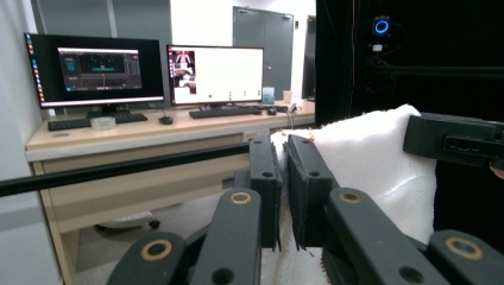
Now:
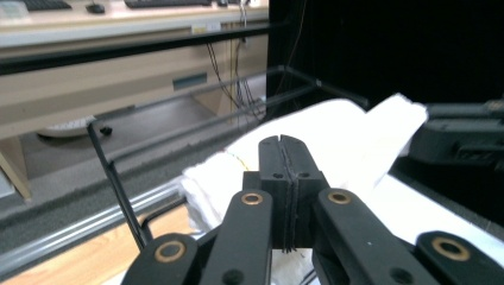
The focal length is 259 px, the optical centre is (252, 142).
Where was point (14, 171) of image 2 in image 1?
[68, 264]
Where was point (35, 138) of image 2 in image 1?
[92, 228]
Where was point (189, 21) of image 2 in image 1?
[241, 128]
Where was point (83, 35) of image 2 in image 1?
[153, 142]
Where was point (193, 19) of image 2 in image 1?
[245, 126]
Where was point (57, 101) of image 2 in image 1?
[120, 197]
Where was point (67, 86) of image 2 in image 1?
[130, 184]
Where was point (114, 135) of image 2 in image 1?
[161, 229]
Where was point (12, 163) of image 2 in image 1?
[68, 254]
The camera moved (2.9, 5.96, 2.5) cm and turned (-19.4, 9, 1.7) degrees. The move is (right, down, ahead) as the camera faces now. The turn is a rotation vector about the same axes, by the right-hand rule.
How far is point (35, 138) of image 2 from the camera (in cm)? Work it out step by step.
In image 1: (92, 228)
Lens distortion: small
Without the rotation = (92, 228) rotated by (19.4, -9, -1.7) degrees = (43, 147)
Disparity in y = 147 - 138 = 9 px, too small to triangulate
Depth by eye ~ 155.6 cm
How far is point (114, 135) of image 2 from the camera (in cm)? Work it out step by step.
In image 1: (161, 229)
Lens distortion: small
Without the rotation = (161, 229) rotated by (19.4, -9, -1.7) degrees = (120, 144)
Disparity in y = 144 - 135 = 9 px, too small to triangulate
Depth by eye ~ 162.0 cm
